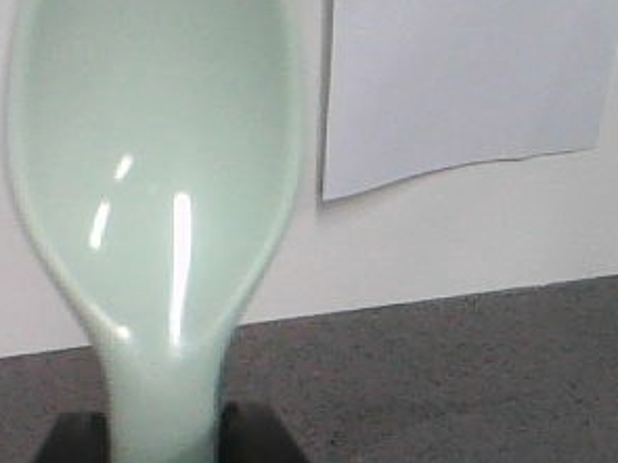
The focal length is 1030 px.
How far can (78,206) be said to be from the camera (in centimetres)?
13.2

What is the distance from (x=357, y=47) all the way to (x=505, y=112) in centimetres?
13.1

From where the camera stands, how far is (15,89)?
0.429ft

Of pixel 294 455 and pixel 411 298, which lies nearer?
pixel 294 455

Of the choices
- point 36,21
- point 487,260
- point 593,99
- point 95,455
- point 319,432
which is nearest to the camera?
point 95,455

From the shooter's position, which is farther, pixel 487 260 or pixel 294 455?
pixel 487 260

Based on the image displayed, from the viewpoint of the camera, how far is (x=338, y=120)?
71.1cm

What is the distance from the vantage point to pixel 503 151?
0.778m

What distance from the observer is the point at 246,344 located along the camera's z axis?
2.611 feet

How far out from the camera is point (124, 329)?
0.117m

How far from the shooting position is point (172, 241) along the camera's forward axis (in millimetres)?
134

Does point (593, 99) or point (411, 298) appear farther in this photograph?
point (411, 298)

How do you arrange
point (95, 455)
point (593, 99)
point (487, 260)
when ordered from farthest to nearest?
point (487, 260), point (593, 99), point (95, 455)

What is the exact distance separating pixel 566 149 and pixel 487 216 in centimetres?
7.4

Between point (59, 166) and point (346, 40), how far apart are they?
0.566 metres

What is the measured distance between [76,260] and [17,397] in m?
0.659

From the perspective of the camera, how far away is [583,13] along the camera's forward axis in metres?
0.729

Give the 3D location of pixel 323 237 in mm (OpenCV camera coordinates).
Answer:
(10, 5, 789)

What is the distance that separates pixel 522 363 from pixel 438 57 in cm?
22.8

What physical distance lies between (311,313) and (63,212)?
2.289ft

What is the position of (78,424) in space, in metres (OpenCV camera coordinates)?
(-0.025, 0.021, 0.109)

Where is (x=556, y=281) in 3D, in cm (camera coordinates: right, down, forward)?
(19.0, 3.9, 85.6)

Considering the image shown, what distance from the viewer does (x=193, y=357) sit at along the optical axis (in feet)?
0.385
